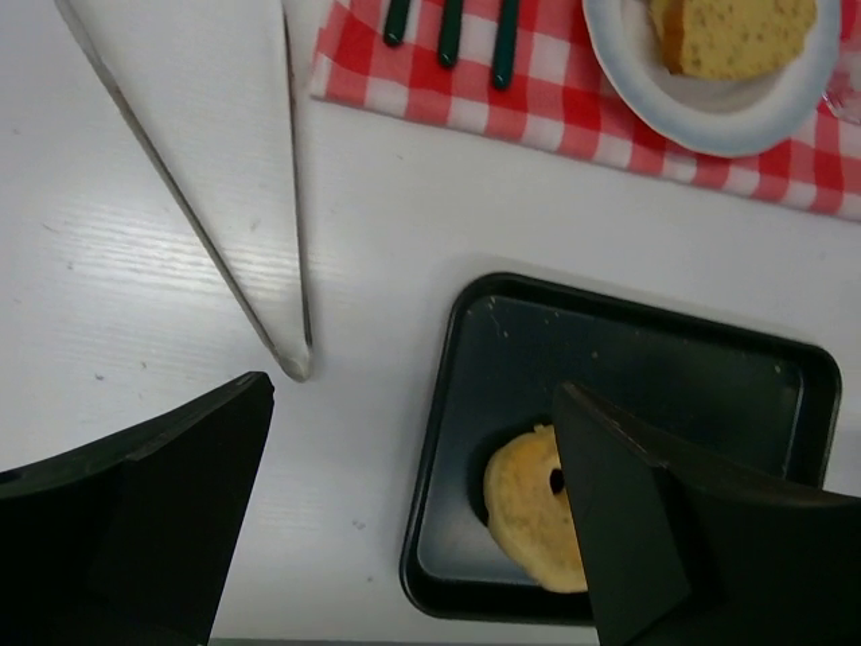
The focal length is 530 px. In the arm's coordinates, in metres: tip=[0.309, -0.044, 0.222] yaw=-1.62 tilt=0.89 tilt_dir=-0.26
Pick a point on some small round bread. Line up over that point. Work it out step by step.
Small round bread: at (530, 524)
Going straight down, the gripper lands at: (344, 345)
Offset right in the image ≈ 0.118 m
Offset up in the image ≈ -0.116 m
Image right, in the arm's axes = (cos(yaw), sin(yaw)) = (cos(-1.62), sin(-1.62)) = (-0.049, -0.999)
Image up, in the arm's axes = (-sin(yaw), cos(yaw)) = (0.999, -0.049)
Move = offset right × image right + offset up × image up = 0.118 × (-0.049, -0.999) + (-0.116) × (0.999, -0.049) = (-0.122, -0.112) m
Target = tip + move = (0.309, -0.044) + (-0.122, -0.112) = (0.187, -0.156) m
Length of the move = √((-0.122)² + (-0.112)²) = 0.166 m
Lined up before the move (within 0.02 m)? 0.166 ≥ 0.02, so no
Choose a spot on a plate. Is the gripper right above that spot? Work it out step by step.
Plate: at (716, 117)
Going straight down, the gripper lands at: (344, 345)
Offset right in the image ≈ 0.254 m
Offset up in the image ≈ 0.161 m
Image right, in the arm's axes = (cos(yaw), sin(yaw)) = (cos(-1.62), sin(-1.62)) = (-0.049, -0.999)
Image up, in the arm's axes = (-sin(yaw), cos(yaw)) = (0.999, -0.049)
Move = offset right × image right + offset up × image up = 0.254 × (-0.049, -0.999) + 0.161 × (0.999, -0.049) = (0.148, -0.262) m
Target = tip + move = (0.309, -0.044) + (0.148, -0.262) = (0.457, -0.306) m
Length of the move = √(0.148² + (-0.262)²) = 0.301 m
Lined up (within 0.02 m)? 0.301 ≥ 0.02, so no
